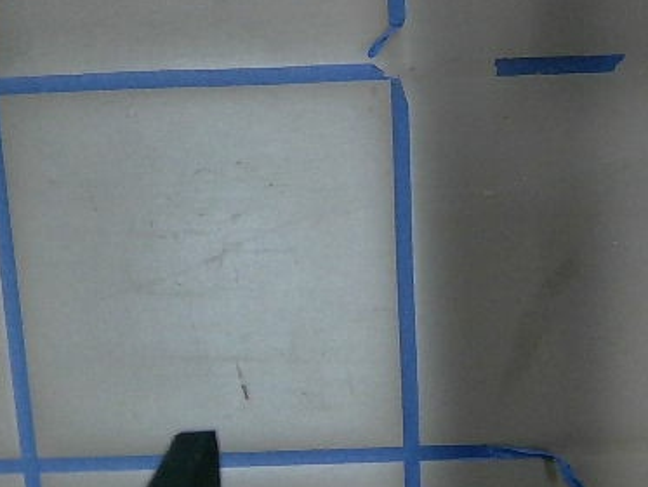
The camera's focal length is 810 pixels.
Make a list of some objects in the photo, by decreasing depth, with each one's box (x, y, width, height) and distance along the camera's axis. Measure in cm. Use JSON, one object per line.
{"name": "blue tape", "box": [40, 447, 365, 26], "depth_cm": 50.6}
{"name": "blue tape", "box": [495, 54, 130, 23], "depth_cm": 46.7}

